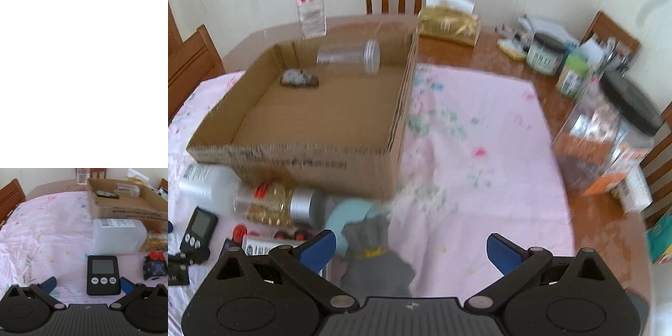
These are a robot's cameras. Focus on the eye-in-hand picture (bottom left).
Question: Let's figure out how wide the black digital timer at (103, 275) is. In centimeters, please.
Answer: 5.1 centimeters

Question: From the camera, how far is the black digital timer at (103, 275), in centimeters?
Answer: 14.5 centimeters

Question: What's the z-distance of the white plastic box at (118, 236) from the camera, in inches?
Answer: 5.1 inches

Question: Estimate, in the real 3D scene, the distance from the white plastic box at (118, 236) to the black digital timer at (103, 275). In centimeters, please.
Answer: 6.3 centimeters

